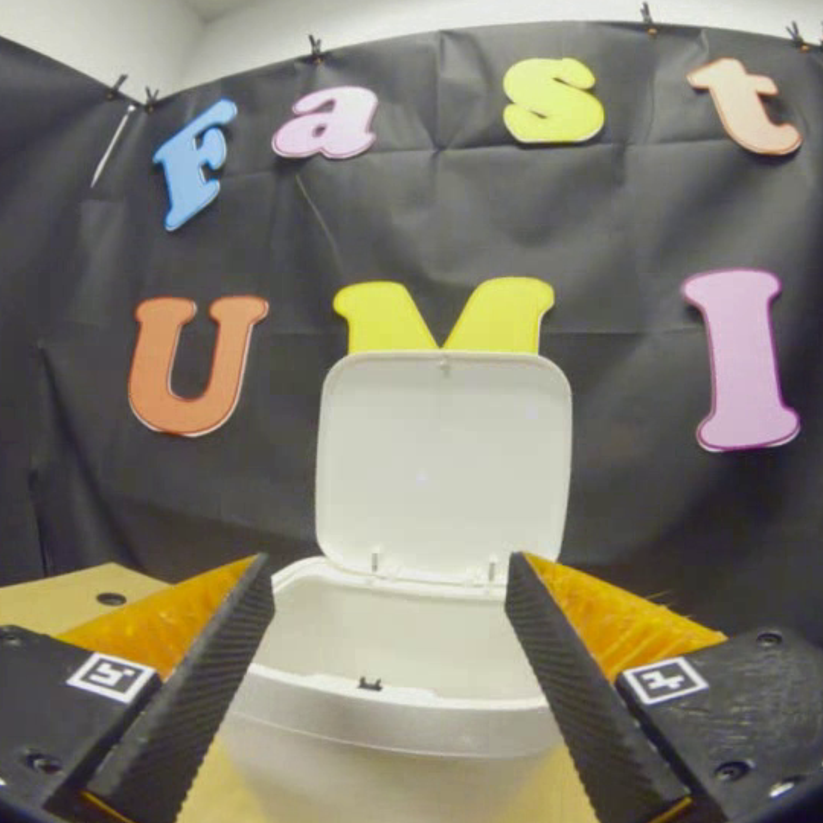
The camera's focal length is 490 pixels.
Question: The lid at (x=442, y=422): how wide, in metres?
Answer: around 0.188m

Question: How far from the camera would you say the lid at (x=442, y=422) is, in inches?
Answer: around 13.7in

